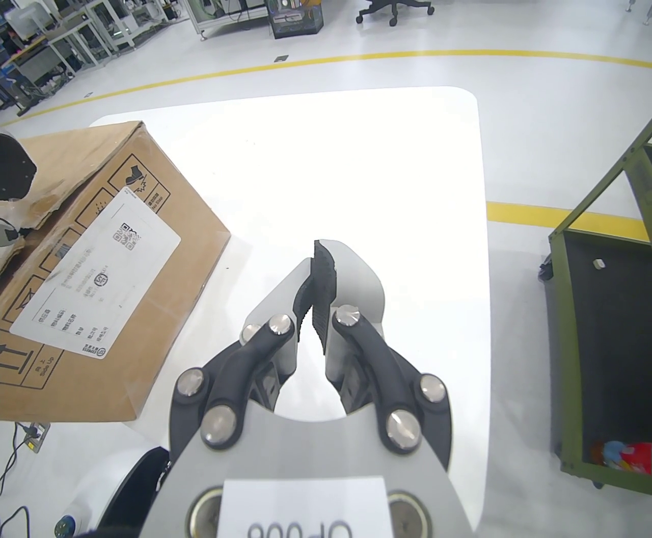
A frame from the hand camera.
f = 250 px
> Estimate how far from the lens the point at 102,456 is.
approx. 226mm
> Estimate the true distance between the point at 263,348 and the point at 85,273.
approx. 194mm
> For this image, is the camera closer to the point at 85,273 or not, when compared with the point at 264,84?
yes
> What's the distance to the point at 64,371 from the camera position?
approx. 173mm
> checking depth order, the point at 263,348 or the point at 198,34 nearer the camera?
the point at 263,348
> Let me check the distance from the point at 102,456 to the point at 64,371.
approx. 130mm
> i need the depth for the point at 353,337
approx. 80mm
